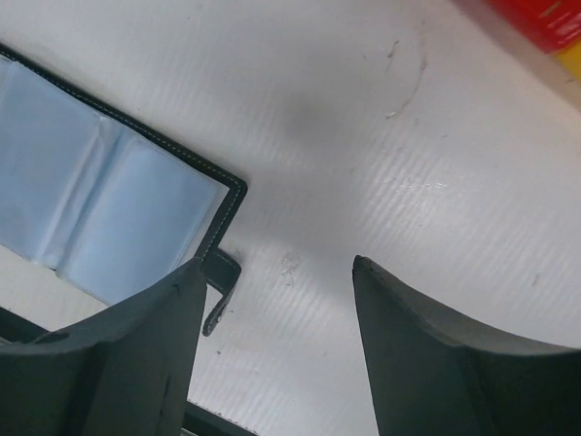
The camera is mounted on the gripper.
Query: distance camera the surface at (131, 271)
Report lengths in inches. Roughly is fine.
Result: Roughly 8 inches.
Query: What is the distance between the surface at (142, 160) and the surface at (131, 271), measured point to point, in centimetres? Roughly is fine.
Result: Roughly 6 centimetres.
